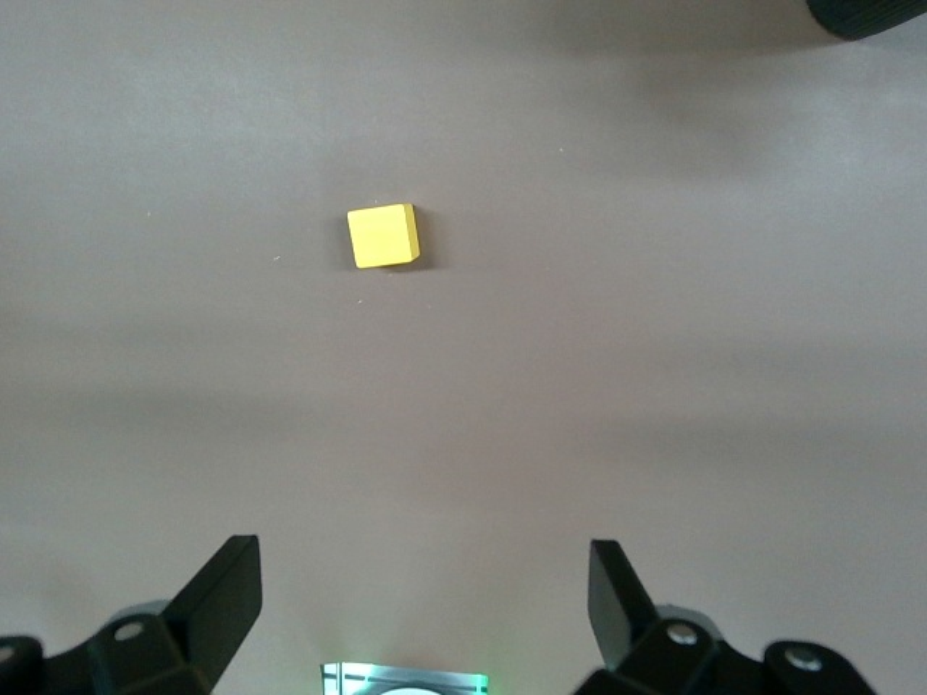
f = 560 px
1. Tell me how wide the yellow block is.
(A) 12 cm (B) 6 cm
(B) 6 cm
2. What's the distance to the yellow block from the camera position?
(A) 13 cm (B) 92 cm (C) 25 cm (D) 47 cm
(D) 47 cm
